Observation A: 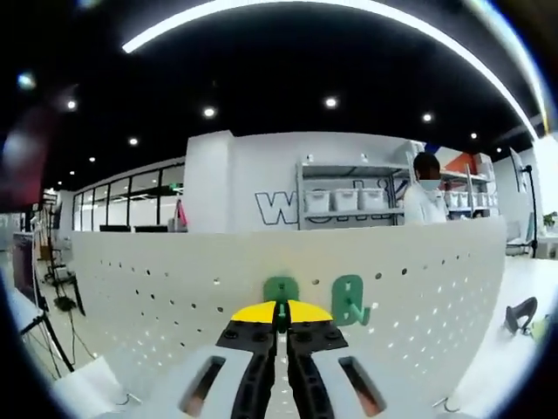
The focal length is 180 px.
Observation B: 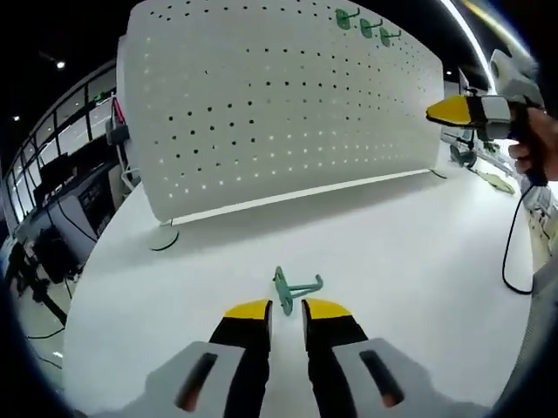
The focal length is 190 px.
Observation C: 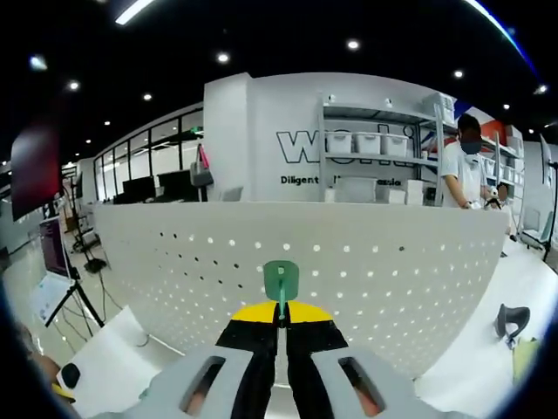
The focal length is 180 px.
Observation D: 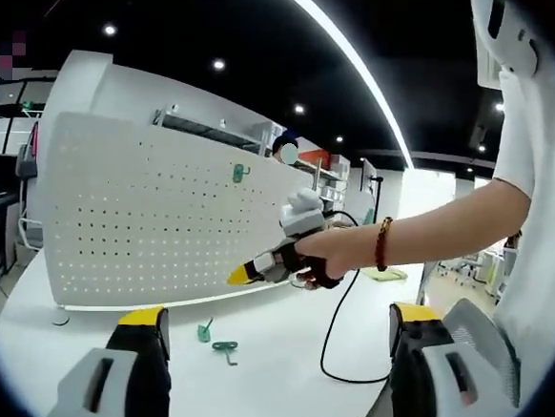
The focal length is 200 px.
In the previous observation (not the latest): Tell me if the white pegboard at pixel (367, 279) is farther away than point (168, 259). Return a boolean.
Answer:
false
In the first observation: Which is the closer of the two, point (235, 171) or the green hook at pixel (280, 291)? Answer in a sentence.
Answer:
The green hook at pixel (280, 291) sits closer.
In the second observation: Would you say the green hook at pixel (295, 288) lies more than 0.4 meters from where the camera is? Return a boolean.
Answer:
false
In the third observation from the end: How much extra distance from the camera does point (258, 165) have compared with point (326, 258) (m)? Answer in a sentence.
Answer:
It's 0.07 meters farther away.
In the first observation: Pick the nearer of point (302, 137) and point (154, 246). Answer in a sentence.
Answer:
I'd say point (154, 246).
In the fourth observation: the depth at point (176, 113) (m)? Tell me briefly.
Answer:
Roughly 1.87 meters from the viewpoint.
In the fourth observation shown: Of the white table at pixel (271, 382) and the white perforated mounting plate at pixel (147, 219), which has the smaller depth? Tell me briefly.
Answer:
The white table.
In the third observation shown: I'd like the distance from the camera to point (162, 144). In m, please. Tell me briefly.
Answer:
Somewhere near 3.28 meters.
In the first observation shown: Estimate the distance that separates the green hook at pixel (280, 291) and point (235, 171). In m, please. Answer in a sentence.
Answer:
They're about 2.71 meters apart.
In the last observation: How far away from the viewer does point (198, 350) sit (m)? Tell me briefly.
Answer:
Roughly 0.26 meters.
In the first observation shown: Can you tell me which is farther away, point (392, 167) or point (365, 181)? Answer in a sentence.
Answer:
Point (365, 181) is further.
